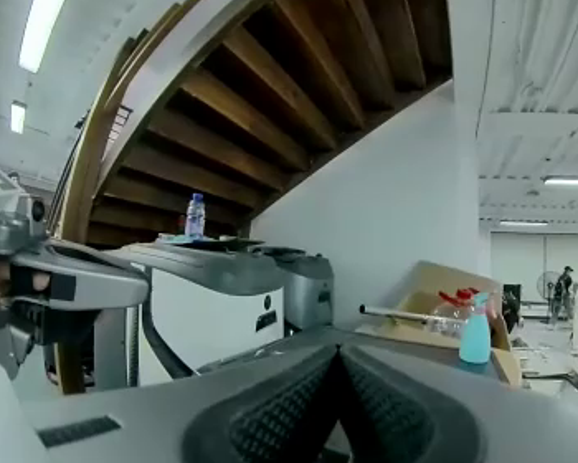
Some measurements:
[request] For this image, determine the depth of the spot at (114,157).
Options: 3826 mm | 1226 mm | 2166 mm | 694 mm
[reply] 1226 mm
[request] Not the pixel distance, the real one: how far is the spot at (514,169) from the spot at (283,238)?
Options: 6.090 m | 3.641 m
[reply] 3.641 m
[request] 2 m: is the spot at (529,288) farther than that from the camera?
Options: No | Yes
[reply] Yes
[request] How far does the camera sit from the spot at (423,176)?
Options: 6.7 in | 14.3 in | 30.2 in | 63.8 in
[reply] 63.8 in
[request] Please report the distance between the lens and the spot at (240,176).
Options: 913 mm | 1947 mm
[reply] 1947 mm
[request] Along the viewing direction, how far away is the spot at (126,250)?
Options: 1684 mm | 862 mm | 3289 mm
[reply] 862 mm
